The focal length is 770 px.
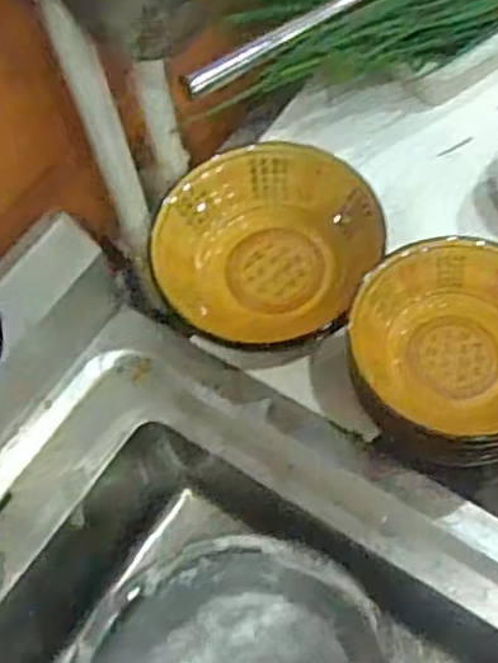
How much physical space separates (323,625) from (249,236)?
37.2 centimetres

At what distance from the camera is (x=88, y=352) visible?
2.333 feet

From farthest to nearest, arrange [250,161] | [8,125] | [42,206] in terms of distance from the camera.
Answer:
[250,161] > [42,206] > [8,125]

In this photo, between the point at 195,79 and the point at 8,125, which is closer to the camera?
the point at 8,125

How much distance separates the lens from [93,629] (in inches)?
27.09

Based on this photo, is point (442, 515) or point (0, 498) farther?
point (0, 498)

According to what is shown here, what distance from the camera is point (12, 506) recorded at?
0.643 meters

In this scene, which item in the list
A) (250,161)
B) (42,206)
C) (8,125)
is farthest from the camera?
(250,161)

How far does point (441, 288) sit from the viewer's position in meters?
0.614

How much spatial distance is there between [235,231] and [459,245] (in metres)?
0.204

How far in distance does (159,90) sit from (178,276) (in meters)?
0.151

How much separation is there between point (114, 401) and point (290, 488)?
18.3 centimetres

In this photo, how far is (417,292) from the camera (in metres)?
0.617

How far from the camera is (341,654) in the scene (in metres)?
0.697

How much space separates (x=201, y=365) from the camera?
686 millimetres

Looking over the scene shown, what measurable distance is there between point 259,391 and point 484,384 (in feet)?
0.640

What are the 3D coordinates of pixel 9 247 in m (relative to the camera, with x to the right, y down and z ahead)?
(-0.184, -0.065, 0.623)

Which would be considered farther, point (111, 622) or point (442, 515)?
point (111, 622)

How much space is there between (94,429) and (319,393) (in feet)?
0.661

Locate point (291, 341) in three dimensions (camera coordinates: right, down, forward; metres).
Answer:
(0.039, 0.009, 0.688)

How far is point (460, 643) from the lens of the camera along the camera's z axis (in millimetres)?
704

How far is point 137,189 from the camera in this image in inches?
26.35

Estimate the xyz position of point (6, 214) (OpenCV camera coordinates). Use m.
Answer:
(-0.182, -0.088, 0.612)
